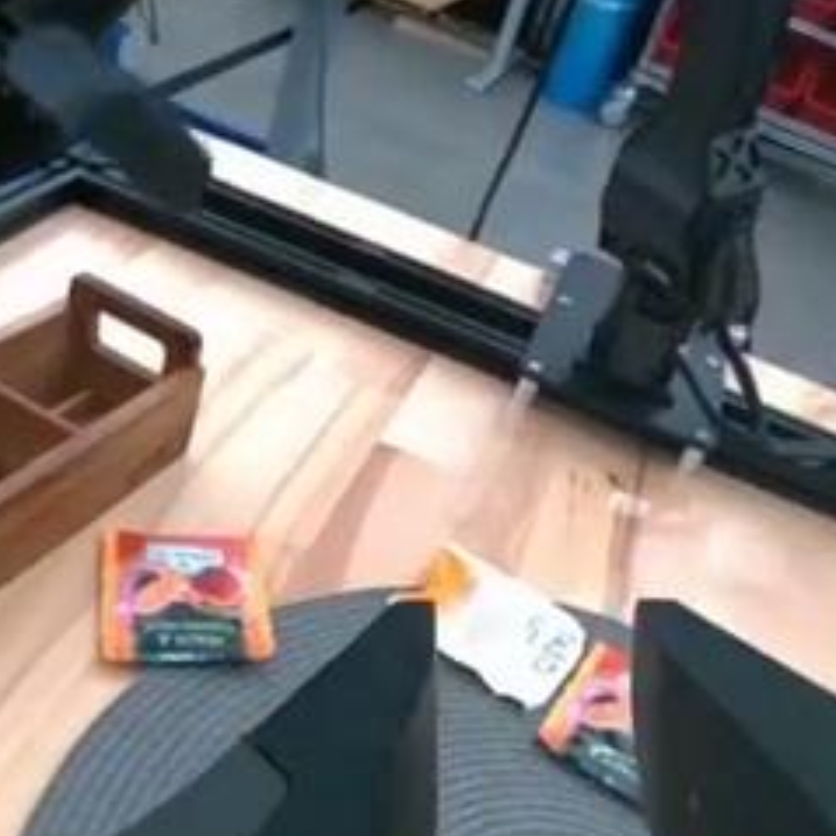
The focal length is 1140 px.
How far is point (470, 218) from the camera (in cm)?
317.7
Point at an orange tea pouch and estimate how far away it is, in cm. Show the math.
Position in the image: (183, 578)
Endpoints: (103, 598), (267, 598)
Apparent span = 267 - 103 = 164 px
Real span ≈ 6.6 cm
Distance from the camera = focal length · real span / apparent span = 1140 · 6.6 / 164 = 45.9 cm
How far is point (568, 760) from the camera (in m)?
0.454
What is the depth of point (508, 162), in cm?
349.7
